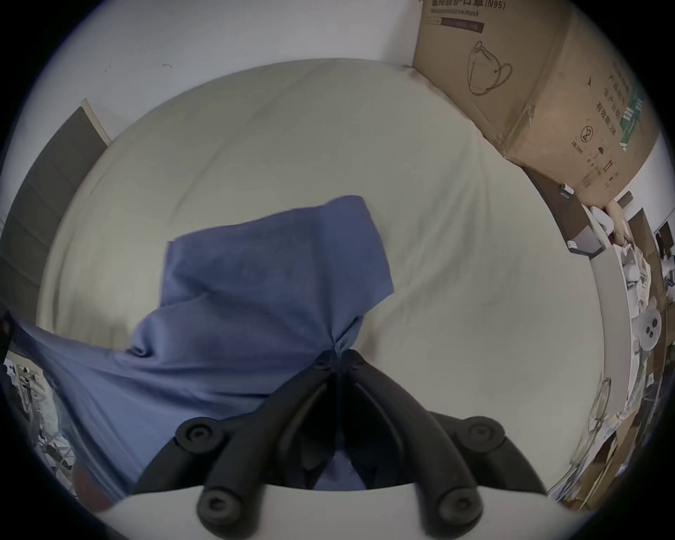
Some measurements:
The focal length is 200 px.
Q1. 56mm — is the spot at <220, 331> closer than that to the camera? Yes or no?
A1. no

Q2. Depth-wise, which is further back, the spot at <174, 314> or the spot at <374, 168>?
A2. spot at <374, 168>

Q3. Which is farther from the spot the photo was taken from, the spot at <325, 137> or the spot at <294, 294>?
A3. spot at <325, 137>

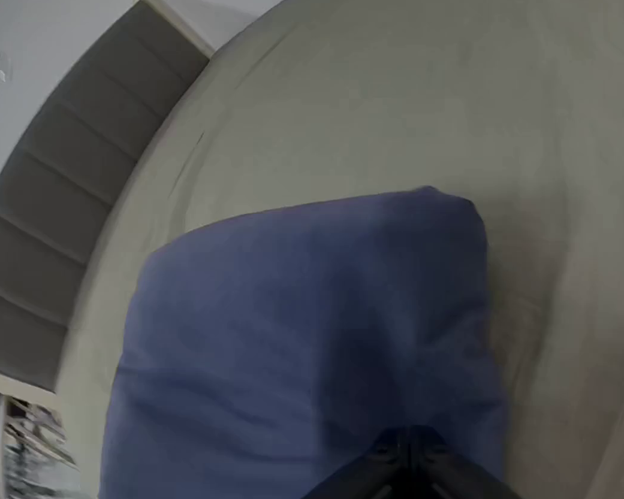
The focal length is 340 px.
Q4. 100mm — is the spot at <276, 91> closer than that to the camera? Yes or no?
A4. no

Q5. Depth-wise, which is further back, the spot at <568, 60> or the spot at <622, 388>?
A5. spot at <568, 60>

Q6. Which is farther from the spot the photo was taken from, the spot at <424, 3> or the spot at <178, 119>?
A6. spot at <178, 119>

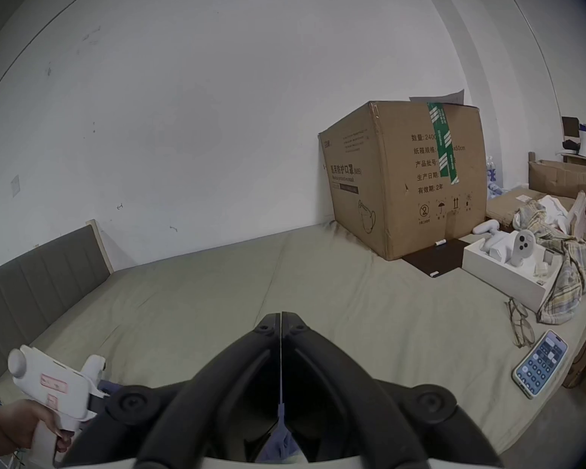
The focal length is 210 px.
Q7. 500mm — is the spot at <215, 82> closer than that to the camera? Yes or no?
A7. no

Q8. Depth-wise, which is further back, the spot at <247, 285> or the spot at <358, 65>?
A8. spot at <358, 65>

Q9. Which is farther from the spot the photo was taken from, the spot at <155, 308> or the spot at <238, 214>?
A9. spot at <238, 214>

